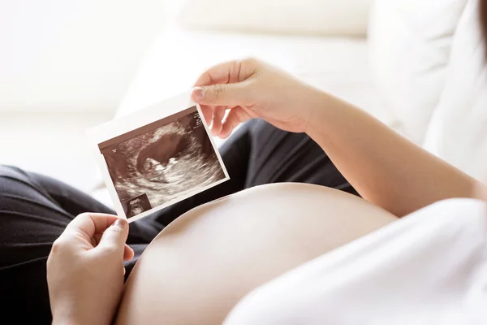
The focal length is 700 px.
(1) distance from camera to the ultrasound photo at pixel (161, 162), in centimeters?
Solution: 62.3cm.
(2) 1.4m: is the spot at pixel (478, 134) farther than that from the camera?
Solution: No.
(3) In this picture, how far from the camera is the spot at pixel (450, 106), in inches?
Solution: 28.5in.
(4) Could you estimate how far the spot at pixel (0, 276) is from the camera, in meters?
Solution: 0.611m.
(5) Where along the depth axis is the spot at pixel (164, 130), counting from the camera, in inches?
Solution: 24.6in.
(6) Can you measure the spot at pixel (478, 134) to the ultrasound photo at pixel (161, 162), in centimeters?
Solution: 30.6cm.
